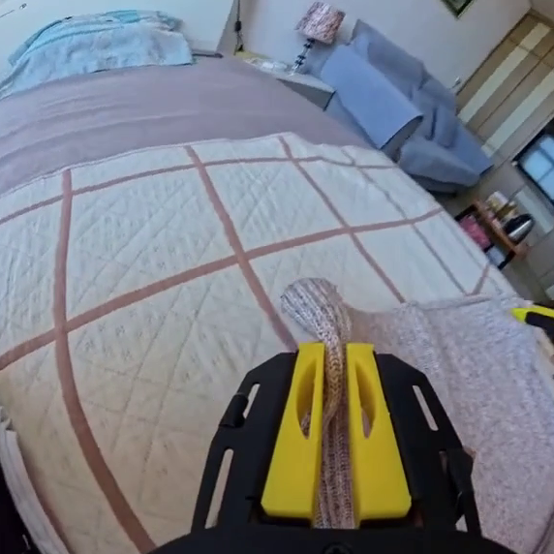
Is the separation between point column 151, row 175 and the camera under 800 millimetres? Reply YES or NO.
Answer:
YES
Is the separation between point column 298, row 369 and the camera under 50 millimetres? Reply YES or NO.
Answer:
NO
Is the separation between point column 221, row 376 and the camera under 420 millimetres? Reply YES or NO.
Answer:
YES
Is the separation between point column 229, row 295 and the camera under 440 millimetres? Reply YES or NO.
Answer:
YES
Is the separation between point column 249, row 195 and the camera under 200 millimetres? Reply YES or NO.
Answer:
NO
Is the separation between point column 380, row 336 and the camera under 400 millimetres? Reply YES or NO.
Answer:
YES
